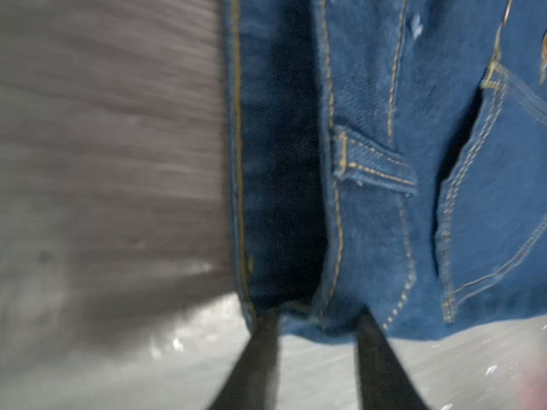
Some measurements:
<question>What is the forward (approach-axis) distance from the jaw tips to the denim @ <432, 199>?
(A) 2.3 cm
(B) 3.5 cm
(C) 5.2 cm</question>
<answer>(C) 5.2 cm</answer>
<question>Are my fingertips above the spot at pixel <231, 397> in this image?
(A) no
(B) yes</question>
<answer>(B) yes</answer>
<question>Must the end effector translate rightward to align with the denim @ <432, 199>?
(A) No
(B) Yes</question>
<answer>(B) Yes</answer>
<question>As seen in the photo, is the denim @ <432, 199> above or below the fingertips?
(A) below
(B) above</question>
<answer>(B) above</answer>
